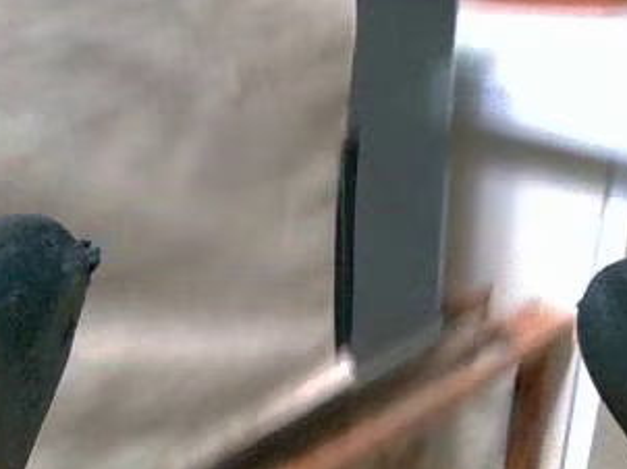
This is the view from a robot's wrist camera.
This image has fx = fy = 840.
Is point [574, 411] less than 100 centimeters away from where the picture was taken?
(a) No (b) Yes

b

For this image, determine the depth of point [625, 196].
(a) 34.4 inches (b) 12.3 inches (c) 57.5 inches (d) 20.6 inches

d

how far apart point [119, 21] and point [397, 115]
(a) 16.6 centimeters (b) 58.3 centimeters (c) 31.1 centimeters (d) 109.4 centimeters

a

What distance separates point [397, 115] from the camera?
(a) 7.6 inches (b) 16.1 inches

b

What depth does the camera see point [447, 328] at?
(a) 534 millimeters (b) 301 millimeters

a

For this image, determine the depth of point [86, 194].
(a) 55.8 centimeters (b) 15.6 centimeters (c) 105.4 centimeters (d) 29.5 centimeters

d

